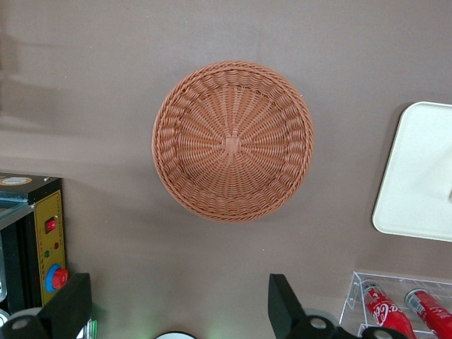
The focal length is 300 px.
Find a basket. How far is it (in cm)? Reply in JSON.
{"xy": [232, 135], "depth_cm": 58.7}
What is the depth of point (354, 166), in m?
0.601
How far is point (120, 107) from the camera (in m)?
0.601
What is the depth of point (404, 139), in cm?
58.0
